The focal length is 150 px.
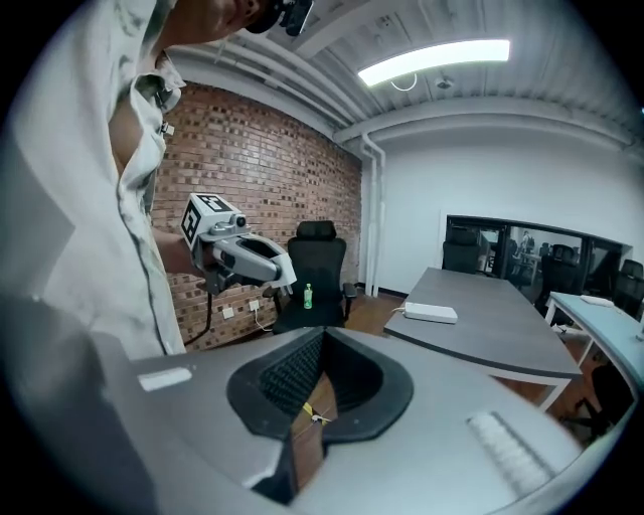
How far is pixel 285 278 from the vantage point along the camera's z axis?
179mm

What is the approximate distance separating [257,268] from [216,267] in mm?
92

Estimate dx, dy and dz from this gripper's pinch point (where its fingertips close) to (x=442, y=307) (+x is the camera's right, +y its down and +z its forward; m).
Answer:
(0.508, 0.169, 0.426)

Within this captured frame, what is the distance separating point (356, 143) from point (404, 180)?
85.3cm

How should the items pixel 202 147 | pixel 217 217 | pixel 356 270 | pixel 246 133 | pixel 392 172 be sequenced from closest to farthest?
pixel 217 217 → pixel 202 147 → pixel 246 133 → pixel 392 172 → pixel 356 270

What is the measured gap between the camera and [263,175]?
3.940ft

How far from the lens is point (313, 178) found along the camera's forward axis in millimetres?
1633

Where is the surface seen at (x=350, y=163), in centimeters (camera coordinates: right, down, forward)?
(40.5, -142.2, 212.5)

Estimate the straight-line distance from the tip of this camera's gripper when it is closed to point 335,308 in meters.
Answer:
1.146

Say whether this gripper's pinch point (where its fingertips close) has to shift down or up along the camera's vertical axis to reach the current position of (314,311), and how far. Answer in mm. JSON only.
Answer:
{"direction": "down", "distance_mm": 384}

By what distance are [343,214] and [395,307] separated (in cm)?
151.7

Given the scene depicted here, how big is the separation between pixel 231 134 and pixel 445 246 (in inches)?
97.36

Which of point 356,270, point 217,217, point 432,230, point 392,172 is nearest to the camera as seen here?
point 217,217

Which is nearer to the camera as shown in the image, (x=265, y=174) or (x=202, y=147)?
(x=202, y=147)

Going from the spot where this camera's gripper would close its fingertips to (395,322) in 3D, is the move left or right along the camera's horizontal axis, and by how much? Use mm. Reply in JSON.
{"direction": "right", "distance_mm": 276}

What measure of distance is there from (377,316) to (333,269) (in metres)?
1.032

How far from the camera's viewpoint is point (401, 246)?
6.777ft

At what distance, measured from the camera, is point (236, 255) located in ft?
0.565

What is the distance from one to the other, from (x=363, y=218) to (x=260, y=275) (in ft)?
8.211

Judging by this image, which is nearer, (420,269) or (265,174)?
(265,174)

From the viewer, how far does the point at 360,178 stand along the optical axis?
238.4 centimetres

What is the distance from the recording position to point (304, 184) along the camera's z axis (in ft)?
5.087

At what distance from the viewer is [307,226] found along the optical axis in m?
1.274

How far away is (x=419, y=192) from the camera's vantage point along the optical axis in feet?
5.944

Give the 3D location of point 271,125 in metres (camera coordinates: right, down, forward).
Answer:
(-0.507, -1.238, 1.139)

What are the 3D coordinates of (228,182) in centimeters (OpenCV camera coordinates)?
(-74.5, -56.6, 100.3)
